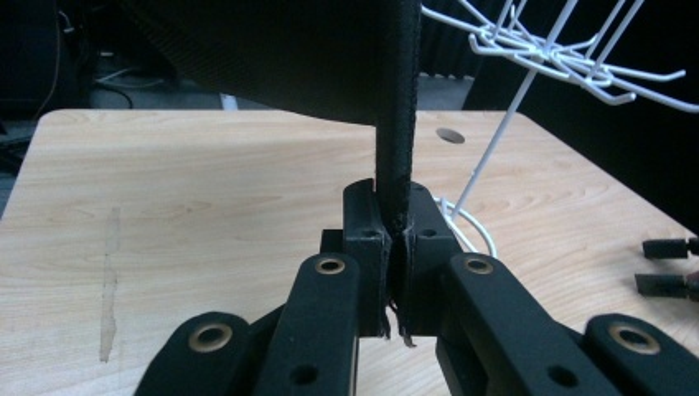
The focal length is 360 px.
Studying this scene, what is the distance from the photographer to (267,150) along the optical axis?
0.448 meters

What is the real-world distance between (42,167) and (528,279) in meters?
0.498

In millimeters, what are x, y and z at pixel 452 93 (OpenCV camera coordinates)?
(746, -763, 2592)

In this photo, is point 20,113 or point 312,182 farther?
point 20,113

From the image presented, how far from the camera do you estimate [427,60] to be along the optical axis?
2562mm

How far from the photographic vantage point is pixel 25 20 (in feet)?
3.605

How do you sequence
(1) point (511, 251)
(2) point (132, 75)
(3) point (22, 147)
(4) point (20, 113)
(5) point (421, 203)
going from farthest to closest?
(2) point (132, 75), (4) point (20, 113), (3) point (22, 147), (1) point (511, 251), (5) point (421, 203)

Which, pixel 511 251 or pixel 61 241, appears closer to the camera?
pixel 61 241

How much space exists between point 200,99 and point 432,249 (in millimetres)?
1801

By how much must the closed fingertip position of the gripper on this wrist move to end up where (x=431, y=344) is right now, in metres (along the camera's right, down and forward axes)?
(0.056, 0.110, 0.175)

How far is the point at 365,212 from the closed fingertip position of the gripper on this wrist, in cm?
2.4

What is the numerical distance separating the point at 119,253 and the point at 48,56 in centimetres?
130.2

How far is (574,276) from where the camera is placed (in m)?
0.391

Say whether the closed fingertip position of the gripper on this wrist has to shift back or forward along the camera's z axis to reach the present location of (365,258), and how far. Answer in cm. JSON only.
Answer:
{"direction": "back", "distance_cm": 3.3}

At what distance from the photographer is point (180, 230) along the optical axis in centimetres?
32.3

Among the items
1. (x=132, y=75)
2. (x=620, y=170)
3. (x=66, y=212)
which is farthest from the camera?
(x=132, y=75)

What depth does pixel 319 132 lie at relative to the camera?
0.512 metres

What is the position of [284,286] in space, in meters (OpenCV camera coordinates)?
(-0.055, 0.074, 0.301)

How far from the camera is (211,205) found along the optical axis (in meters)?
0.355

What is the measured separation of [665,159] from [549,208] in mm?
568

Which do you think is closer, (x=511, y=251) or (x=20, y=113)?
(x=511, y=251)

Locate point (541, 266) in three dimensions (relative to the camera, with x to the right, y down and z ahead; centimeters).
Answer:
(21.1, 7.5, 39.1)

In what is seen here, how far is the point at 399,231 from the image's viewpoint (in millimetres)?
88

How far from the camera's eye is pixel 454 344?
0.077 meters

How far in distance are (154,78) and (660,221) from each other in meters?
1.952

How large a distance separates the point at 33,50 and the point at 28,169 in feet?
3.842

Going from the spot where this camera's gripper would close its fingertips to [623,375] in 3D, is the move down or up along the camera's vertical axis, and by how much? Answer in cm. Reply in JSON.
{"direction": "down", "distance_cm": 1.8}
